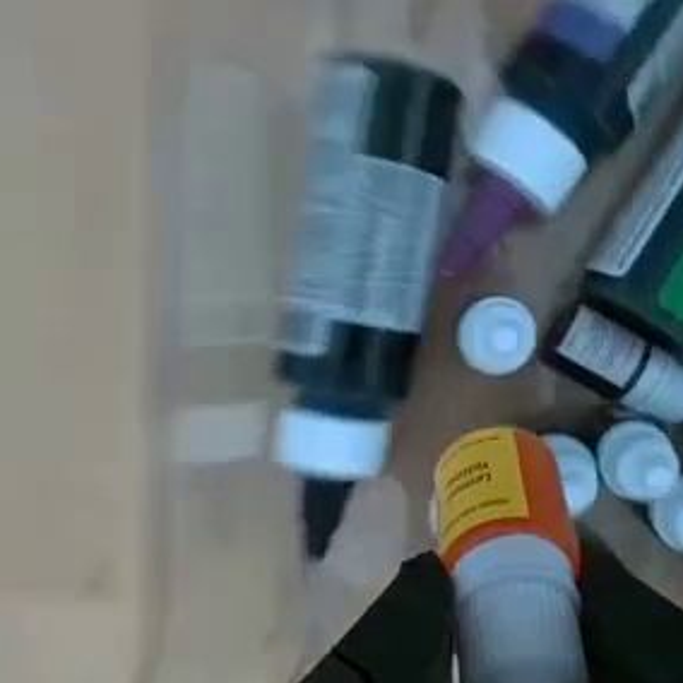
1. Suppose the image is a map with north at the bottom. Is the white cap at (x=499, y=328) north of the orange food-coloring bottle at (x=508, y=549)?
no
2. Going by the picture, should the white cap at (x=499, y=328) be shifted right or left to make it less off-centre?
left
